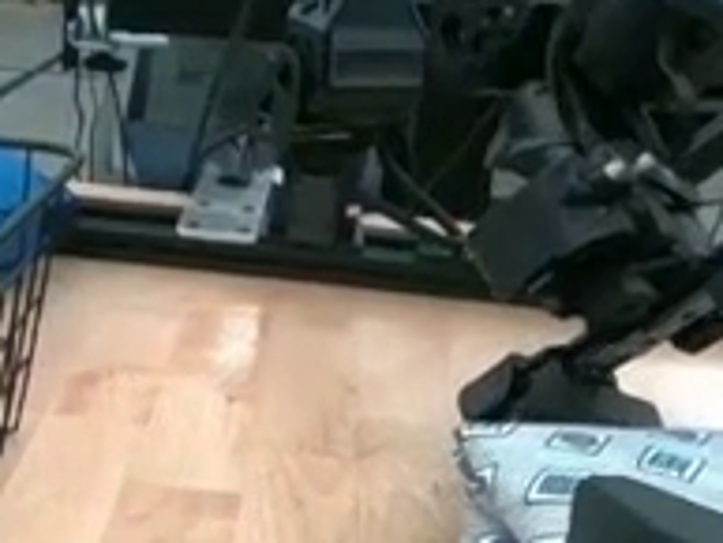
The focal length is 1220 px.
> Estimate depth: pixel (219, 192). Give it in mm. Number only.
820
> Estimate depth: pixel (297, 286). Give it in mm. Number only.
752
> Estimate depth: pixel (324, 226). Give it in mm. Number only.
778
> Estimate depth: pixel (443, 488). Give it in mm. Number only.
527
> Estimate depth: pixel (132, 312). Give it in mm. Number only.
671
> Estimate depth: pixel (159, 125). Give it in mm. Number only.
1176
